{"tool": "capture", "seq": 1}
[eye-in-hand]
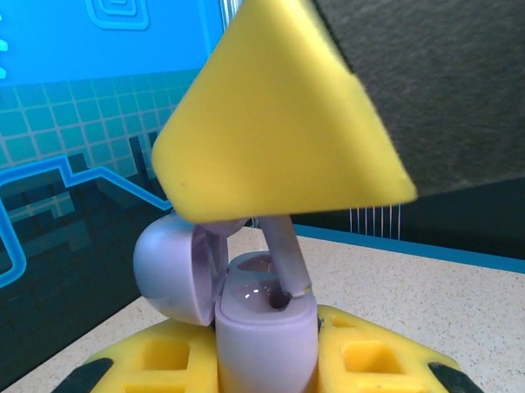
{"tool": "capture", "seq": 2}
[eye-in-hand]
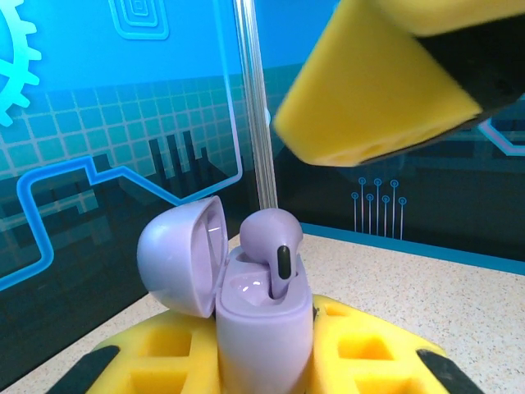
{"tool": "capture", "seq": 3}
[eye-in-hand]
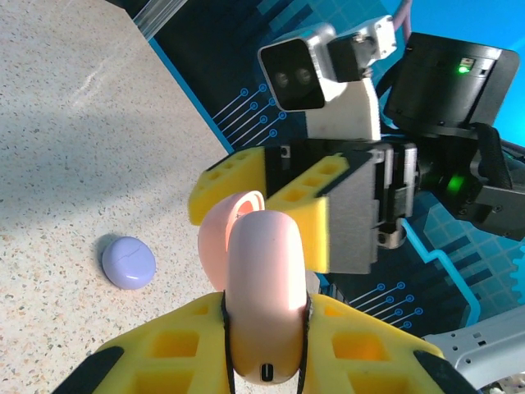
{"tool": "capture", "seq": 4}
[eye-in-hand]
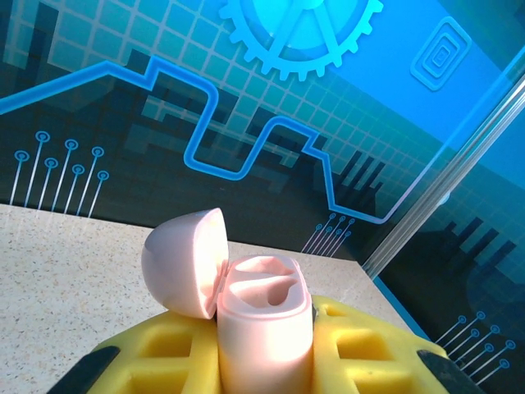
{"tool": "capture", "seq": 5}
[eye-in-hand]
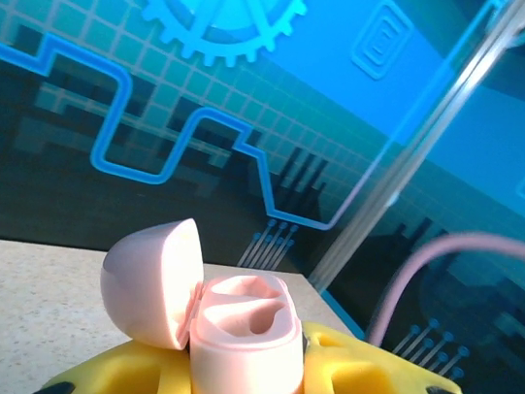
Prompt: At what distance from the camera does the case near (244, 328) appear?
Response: 2.8 inches

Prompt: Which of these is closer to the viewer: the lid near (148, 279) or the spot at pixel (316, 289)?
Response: the lid near (148, 279)

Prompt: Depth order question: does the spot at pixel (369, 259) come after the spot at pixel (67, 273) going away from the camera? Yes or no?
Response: yes

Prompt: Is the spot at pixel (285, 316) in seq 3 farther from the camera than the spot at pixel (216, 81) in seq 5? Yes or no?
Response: no

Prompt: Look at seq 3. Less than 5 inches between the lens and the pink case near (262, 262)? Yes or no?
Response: yes

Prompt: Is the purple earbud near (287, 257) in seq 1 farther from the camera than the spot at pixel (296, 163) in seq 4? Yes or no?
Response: no

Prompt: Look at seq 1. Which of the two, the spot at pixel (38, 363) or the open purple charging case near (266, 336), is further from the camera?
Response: the spot at pixel (38, 363)

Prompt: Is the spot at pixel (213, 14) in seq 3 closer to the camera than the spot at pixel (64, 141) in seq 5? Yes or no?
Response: no

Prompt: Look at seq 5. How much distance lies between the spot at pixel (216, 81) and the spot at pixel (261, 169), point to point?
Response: 8.0 inches

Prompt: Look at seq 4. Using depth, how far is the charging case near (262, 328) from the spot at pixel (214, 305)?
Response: 0.6 inches

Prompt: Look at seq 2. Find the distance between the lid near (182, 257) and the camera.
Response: 2.3 inches

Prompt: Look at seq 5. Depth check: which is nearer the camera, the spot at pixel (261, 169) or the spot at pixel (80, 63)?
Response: the spot at pixel (80, 63)

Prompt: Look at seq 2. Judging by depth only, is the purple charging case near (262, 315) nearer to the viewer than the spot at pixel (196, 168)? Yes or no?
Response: yes

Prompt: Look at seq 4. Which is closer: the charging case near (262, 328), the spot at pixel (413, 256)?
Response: the charging case near (262, 328)

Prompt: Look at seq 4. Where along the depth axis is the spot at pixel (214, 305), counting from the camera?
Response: 2.7 inches

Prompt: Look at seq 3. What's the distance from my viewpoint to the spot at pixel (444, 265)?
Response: 26.7 inches

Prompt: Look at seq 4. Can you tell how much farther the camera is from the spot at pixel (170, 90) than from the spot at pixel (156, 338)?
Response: 16.5 inches

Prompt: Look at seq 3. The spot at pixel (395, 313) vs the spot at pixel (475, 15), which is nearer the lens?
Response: the spot at pixel (475, 15)

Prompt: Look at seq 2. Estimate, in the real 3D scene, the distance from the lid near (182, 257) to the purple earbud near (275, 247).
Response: 0.9 inches

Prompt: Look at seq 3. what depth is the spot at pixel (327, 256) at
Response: 5.4 inches

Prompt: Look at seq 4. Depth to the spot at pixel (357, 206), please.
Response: 31.9 inches

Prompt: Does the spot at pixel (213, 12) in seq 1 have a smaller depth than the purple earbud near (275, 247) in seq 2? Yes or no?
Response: no

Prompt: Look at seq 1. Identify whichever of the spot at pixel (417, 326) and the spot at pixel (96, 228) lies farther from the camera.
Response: the spot at pixel (96, 228)

